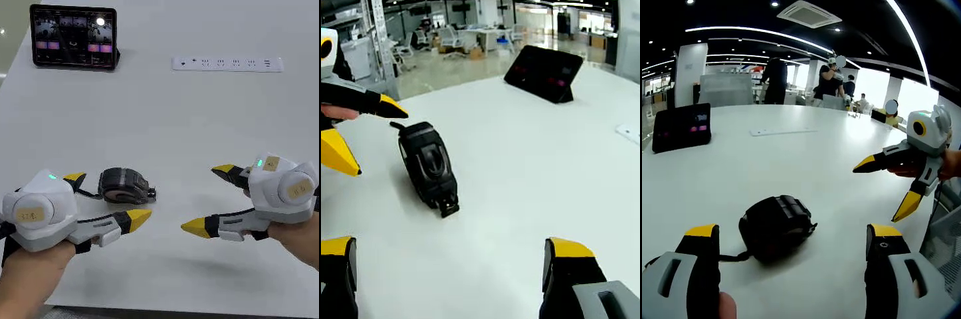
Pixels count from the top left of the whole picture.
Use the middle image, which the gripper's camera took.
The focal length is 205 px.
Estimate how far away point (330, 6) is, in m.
0.888
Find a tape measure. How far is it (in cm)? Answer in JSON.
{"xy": [427, 164], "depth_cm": 21.4}
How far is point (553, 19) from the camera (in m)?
4.486
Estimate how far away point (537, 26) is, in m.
4.667
